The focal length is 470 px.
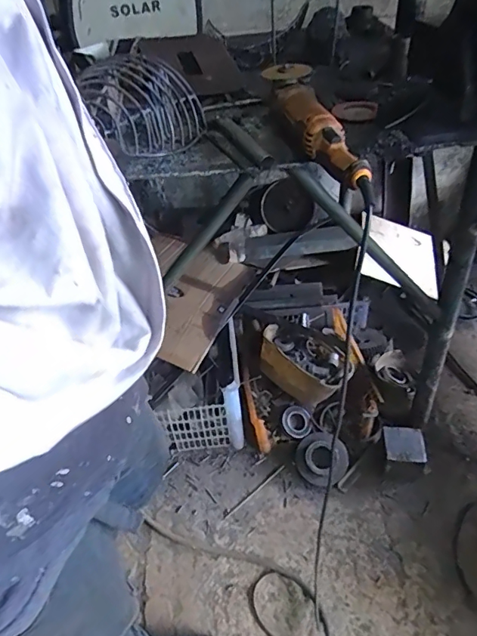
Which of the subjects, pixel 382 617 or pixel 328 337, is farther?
pixel 328 337

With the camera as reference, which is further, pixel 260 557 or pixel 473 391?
pixel 473 391

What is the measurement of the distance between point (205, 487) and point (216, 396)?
9.97 inches

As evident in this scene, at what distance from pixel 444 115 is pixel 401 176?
1002 mm

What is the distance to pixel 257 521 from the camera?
3.977ft

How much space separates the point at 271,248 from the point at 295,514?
2.675ft

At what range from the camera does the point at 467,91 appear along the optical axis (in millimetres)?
680

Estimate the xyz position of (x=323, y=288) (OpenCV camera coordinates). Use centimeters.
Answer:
(27.6, -9.5, 153.1)

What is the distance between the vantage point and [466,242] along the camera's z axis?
3.079 ft

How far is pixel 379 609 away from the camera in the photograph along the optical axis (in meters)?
1.05

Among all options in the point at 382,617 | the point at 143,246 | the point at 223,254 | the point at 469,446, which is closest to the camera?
the point at 143,246

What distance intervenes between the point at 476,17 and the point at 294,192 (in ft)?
3.46

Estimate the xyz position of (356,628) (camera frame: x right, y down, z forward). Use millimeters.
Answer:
(254, 669, 1028)

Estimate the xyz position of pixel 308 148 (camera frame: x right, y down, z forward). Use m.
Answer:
(0.102, -0.247, 0.677)

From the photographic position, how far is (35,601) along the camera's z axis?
1.286ft

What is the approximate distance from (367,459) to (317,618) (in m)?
0.41

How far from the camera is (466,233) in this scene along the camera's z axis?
0.93m

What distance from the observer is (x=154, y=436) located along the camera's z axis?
2.473ft

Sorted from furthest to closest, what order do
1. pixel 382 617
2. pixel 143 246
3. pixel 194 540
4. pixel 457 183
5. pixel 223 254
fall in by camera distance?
pixel 457 183 → pixel 223 254 → pixel 194 540 → pixel 382 617 → pixel 143 246

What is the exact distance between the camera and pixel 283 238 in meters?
1.57

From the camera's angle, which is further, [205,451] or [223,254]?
[223,254]

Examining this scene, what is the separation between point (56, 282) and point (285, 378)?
1.16m

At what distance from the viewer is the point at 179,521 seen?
1.23 metres
